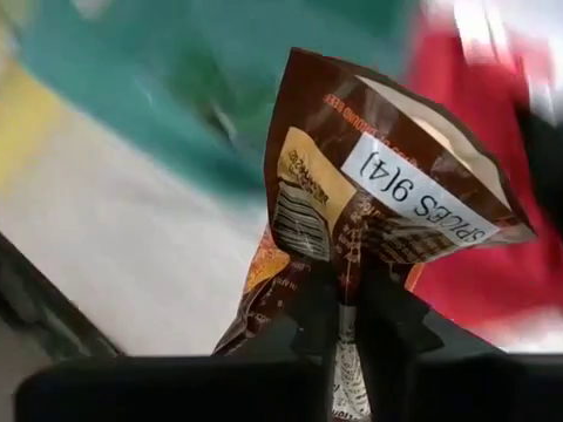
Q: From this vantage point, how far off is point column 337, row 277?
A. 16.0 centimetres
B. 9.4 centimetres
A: B. 9.4 centimetres
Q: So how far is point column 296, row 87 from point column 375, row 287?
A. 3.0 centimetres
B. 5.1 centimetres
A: B. 5.1 centimetres
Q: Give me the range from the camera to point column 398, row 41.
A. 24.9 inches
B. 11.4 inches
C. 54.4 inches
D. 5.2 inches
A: B. 11.4 inches
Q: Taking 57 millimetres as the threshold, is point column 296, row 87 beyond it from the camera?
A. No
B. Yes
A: B. Yes
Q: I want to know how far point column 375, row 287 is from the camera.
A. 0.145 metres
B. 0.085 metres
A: B. 0.085 metres
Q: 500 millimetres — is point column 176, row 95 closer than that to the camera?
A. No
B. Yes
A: B. Yes
